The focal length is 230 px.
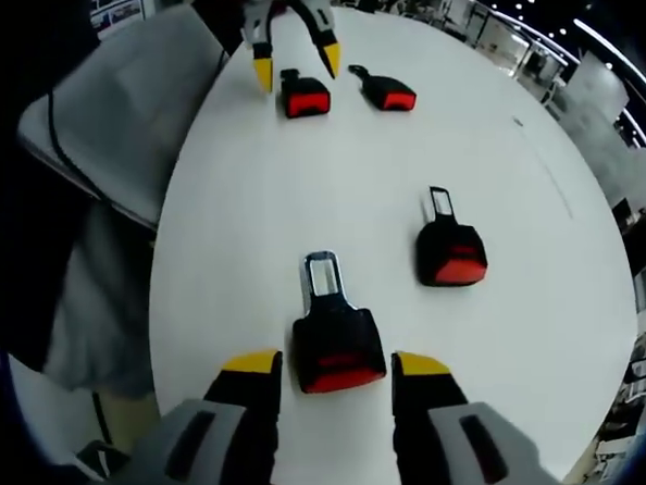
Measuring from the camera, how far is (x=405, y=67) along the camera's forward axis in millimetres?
343

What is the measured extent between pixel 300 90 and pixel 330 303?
21.2 cm

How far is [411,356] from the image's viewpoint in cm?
9.0

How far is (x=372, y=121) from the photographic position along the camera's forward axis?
0.777 ft

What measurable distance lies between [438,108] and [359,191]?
0.768ft

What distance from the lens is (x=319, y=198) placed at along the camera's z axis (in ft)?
0.60

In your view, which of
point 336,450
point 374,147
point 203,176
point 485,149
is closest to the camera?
point 336,450

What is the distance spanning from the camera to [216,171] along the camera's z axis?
0.19 meters

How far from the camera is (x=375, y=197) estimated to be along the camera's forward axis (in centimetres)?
18.8

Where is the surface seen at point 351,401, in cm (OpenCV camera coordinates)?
(1.8, 10.2, 12.1)

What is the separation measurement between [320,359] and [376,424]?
0.241 ft

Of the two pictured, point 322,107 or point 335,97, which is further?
point 335,97

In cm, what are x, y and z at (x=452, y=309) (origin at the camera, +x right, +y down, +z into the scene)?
(9.9, 5.0, 15.0)

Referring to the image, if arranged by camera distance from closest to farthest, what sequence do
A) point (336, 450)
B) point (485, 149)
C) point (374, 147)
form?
point (336, 450) < point (374, 147) < point (485, 149)

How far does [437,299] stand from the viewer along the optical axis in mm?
153

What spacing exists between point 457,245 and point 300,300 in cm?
11.5

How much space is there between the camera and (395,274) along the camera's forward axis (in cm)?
16.0

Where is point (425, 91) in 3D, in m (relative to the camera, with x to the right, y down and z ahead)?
(0.170, -0.255, 0.297)

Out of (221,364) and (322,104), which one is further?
(322,104)

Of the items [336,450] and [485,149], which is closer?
[336,450]

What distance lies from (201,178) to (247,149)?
0.05 m

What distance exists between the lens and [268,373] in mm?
81

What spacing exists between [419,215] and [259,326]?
0.500 feet
